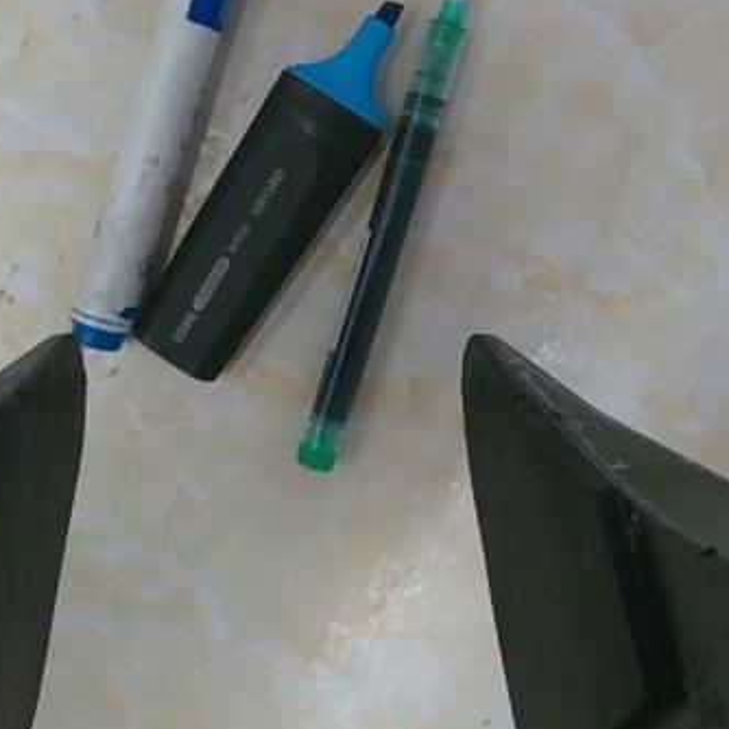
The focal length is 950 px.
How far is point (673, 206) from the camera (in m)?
0.22
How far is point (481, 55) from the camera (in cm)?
22.7
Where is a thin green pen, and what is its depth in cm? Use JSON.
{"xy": [383, 232], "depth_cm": 22.2}
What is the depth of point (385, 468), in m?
0.23
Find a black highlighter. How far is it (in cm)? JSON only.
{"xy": [273, 221], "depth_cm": 21.9}
